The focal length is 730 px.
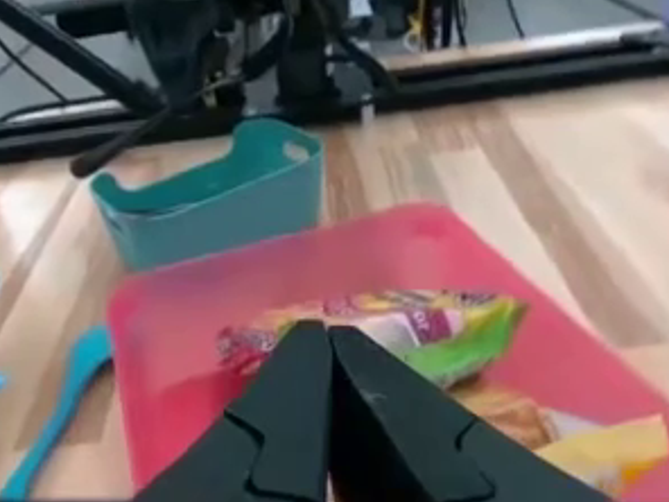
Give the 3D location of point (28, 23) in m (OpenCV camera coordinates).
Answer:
(-0.280, -0.207, 0.642)

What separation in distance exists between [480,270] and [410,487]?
1.021 feet

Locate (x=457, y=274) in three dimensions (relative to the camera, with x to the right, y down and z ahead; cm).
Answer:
(6.3, 1.2, 39.4)

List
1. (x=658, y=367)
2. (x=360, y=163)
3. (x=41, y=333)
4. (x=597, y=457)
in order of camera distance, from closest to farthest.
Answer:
(x=597, y=457) → (x=658, y=367) → (x=41, y=333) → (x=360, y=163)

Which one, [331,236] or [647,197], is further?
[647,197]

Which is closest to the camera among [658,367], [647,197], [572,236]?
[658,367]

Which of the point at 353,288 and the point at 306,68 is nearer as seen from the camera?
the point at 353,288

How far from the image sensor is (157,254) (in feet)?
1.496

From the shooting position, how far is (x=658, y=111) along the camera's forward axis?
0.651m

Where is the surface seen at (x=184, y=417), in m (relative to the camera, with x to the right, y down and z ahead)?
(-0.078, 0.085, 0.375)

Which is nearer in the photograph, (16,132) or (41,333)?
(41,333)

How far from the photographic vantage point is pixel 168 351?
39.1 cm

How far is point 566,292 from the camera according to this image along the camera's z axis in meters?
0.443

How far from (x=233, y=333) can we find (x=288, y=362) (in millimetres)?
271

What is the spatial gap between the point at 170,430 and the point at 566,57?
1.870 ft

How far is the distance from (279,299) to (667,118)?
0.409 metres

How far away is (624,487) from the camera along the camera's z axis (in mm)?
220

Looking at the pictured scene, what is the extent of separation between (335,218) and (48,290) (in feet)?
0.693

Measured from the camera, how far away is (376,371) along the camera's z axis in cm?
8.8

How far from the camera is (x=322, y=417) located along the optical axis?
7.5cm

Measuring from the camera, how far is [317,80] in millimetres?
696

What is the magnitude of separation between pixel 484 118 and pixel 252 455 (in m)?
0.643

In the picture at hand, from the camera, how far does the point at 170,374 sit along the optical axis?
1.297ft
